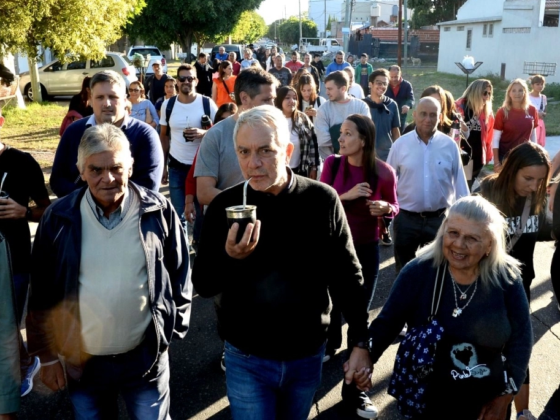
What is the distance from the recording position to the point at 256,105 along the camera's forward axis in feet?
14.7

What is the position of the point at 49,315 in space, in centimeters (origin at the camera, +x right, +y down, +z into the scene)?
(-105, 48, 259)

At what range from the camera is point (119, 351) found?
8.60 feet

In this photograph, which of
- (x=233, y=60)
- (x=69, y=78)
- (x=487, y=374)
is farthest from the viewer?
(x=69, y=78)

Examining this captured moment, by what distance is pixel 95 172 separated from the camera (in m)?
2.61

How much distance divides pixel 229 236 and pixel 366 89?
15.6 meters

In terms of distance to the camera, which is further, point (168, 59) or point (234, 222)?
point (168, 59)

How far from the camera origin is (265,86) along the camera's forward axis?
4452 mm

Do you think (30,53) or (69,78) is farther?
(69,78)

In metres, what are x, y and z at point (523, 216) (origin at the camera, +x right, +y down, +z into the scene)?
(1.67, 0.04, 3.95)

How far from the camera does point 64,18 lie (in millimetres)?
9033

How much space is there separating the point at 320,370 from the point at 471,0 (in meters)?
41.9

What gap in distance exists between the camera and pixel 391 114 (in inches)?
297

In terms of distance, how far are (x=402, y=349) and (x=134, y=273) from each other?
1.30 metres

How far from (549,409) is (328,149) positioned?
3.56 m

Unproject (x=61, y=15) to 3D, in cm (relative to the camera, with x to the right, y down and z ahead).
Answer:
(-346, -308, 899)

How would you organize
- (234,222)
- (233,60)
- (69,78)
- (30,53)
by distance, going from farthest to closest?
1. (69,78)
2. (233,60)
3. (30,53)
4. (234,222)

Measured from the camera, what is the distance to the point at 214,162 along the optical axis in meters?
4.23

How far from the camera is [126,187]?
107 inches

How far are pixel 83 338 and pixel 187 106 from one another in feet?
14.8

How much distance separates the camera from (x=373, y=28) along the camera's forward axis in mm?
70123

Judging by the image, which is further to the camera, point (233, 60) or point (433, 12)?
point (433, 12)

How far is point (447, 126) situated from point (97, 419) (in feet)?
17.1
